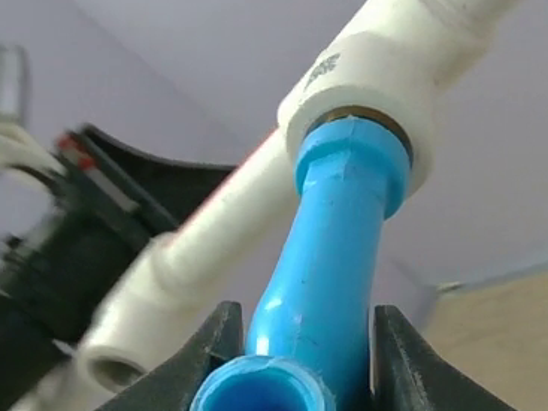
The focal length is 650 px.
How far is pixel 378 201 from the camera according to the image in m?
0.142

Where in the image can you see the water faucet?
[317,265]

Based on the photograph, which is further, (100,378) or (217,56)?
(217,56)

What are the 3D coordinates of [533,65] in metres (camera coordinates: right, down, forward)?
(0.234, -0.126, 0.577)

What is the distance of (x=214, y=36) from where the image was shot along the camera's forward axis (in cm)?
76.4

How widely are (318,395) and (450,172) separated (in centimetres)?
68.7

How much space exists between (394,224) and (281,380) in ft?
2.635

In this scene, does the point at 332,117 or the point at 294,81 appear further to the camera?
the point at 294,81

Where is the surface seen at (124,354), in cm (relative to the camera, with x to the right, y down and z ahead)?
(-5.7, 5.8, 25.0)

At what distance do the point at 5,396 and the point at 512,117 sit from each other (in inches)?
20.45

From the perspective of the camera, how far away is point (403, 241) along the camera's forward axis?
0.891 m

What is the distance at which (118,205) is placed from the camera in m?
0.321

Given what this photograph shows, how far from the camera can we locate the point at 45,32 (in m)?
0.818

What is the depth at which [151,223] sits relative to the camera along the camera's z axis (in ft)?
1.081

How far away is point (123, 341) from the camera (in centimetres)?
25.1

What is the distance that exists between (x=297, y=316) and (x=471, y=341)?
0.709 metres

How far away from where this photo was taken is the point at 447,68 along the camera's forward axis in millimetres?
160
